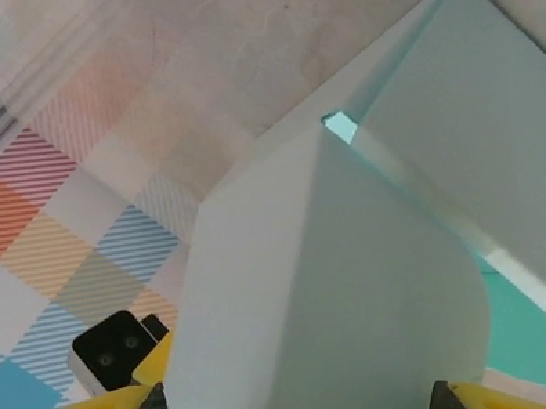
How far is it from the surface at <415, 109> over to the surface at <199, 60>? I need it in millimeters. 136 mm
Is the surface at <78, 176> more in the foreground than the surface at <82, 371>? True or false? False
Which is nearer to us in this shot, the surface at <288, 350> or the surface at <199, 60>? The surface at <288, 350>
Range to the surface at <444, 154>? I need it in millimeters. 93 mm
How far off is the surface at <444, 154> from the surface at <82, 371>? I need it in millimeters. 276 mm
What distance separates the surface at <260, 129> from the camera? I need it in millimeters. 232 mm
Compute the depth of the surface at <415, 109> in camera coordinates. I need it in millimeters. 92 mm
